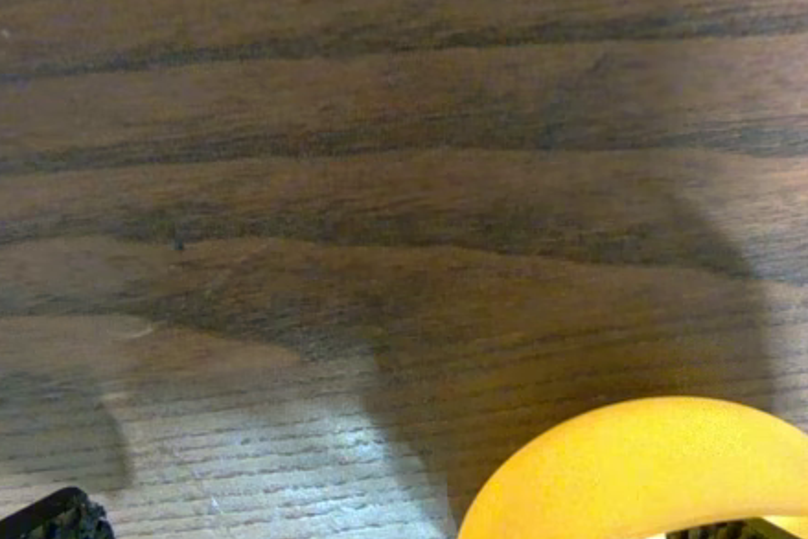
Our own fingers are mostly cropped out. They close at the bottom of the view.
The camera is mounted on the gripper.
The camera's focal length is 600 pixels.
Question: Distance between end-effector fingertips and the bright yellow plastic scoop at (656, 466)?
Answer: 4.2 centimeters from the fingertips.

